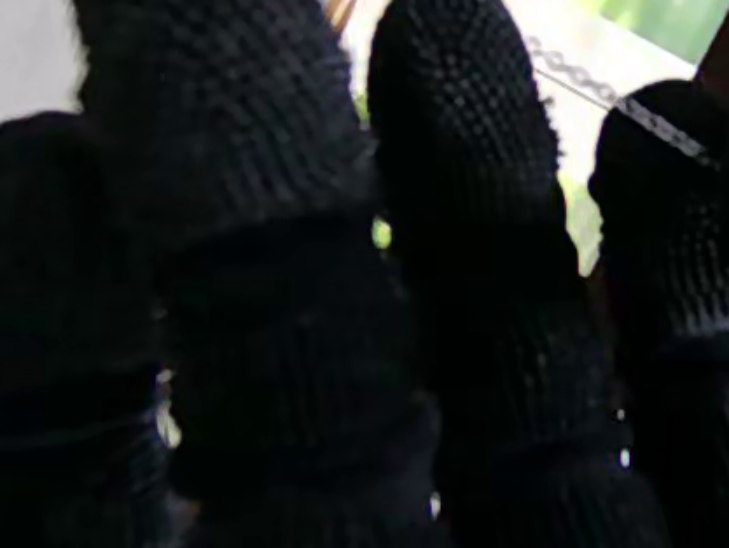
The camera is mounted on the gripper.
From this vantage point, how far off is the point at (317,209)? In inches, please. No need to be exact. 3 in.
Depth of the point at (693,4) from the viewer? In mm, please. 466 mm.
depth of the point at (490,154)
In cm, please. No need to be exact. 10 cm.
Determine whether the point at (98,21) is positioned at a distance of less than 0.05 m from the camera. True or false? False.
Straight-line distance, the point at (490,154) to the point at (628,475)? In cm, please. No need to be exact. 4 cm.
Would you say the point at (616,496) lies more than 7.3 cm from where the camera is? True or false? True.
